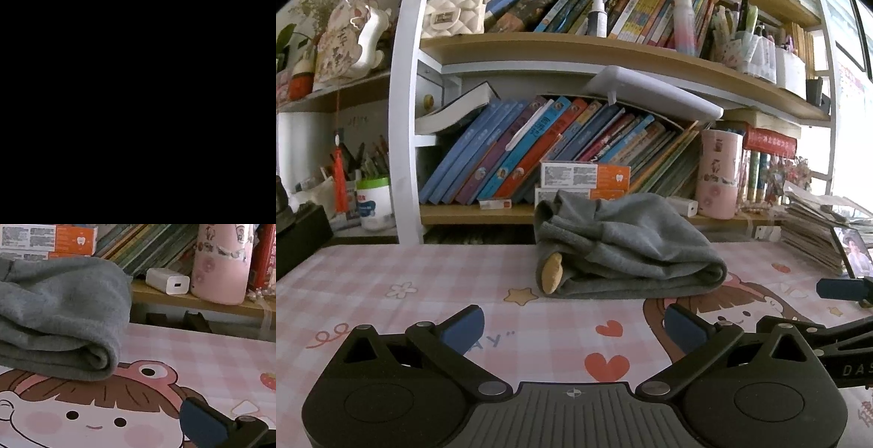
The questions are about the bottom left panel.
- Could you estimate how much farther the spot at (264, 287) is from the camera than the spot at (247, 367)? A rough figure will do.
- 14 cm
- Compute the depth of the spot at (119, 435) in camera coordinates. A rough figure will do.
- 22 cm
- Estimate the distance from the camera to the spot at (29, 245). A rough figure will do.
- 42 cm
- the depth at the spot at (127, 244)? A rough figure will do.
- 48 cm
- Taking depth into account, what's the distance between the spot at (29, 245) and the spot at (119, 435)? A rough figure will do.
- 32 cm
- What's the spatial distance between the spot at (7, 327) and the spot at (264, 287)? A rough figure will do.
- 41 cm
